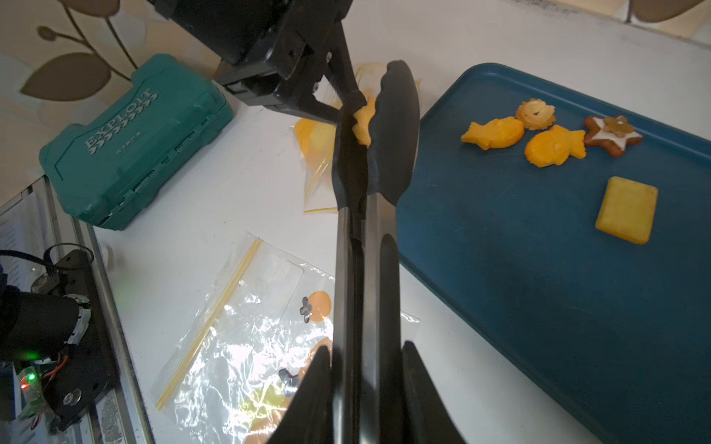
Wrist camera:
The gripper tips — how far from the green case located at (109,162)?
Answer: 17.6 inches
